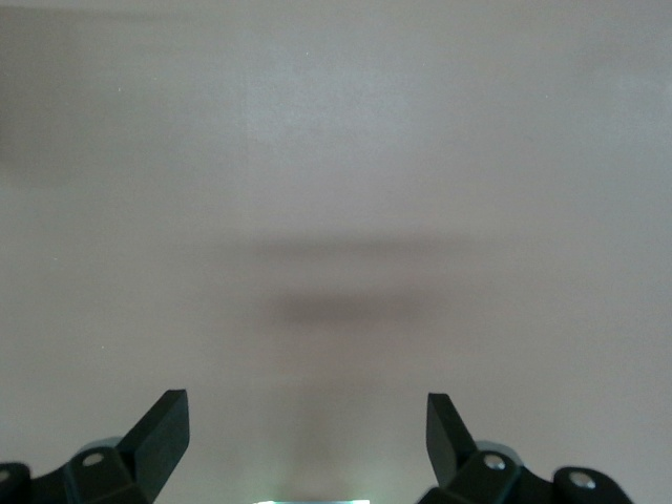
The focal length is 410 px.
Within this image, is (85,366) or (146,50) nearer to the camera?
(146,50)

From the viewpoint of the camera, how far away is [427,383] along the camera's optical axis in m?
0.60

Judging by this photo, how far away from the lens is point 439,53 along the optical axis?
510 millimetres

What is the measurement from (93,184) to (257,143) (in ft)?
0.74

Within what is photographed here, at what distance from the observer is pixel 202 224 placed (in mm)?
549

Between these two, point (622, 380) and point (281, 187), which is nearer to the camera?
point (281, 187)

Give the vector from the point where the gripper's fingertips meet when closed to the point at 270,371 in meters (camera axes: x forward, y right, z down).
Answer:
(0.431, -0.089, 0.112)

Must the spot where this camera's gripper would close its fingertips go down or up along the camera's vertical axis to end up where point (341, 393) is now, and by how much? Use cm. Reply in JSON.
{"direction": "down", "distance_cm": 14.8}

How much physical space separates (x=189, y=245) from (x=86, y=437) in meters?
0.35

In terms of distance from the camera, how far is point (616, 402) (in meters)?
0.61

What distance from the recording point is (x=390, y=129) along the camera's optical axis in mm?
529

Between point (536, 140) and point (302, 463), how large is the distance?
22.81 inches

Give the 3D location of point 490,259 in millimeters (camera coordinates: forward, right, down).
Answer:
(566, 212, 9)

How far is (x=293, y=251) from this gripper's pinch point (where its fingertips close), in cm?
40.4

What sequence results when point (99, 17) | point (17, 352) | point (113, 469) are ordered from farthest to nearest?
point (17, 352) > point (99, 17) > point (113, 469)

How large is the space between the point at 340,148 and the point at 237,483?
0.53 meters

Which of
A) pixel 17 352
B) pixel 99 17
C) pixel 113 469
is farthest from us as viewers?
pixel 17 352

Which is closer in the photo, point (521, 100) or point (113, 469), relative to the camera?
point (113, 469)

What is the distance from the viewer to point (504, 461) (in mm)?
101

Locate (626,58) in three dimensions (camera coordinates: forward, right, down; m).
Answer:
(0.514, 0.367, -0.250)

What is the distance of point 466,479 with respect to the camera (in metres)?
0.10

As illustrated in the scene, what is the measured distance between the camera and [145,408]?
1.984ft

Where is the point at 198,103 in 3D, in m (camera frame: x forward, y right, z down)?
(0.518, -0.179, -0.192)

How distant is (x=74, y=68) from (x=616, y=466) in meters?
0.97

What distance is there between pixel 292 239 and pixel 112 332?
29.3 centimetres

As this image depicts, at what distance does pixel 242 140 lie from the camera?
528 mm

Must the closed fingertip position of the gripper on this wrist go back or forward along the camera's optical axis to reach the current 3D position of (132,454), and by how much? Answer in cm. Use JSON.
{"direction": "back", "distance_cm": 5.0}
